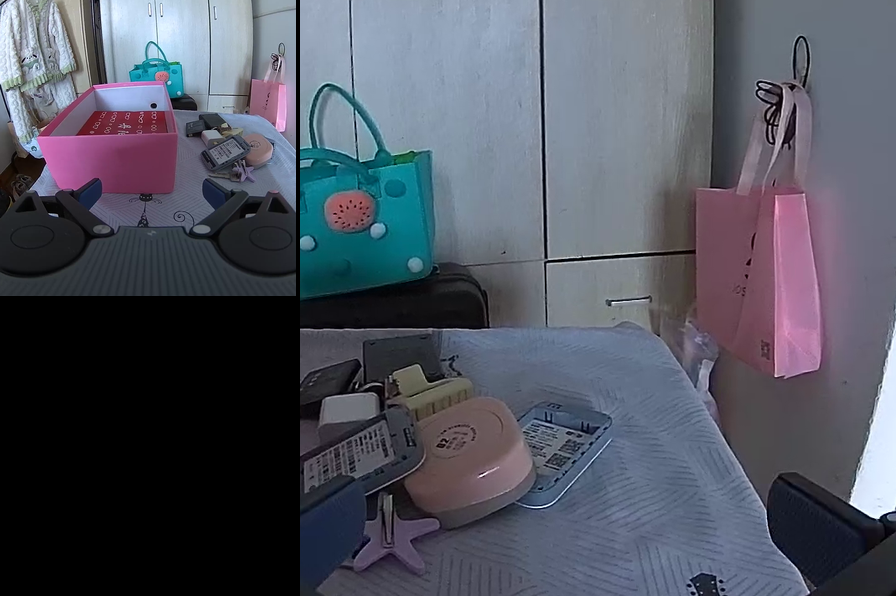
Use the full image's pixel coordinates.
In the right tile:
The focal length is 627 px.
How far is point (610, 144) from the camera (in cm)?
120.3
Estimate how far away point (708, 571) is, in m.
0.294
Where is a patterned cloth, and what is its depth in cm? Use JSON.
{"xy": [614, 564], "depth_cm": 29.9}
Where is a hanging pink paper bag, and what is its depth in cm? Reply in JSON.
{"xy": [764, 280], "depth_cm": 88.7}
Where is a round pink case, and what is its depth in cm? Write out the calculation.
Pixel: (476, 455)
Endpoints: (406, 490), (523, 436)
Apparent size = sqrt((523 - 406)^2 + (490 - 436)^2) = 129 px
Actual size: about 7.1 cm
Depth = focal length * actual size / apparent size = 627 * 7.1 / 129 = 34.5 cm
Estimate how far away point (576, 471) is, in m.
0.373
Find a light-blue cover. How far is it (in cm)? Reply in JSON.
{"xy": [562, 446], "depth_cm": 39.5}
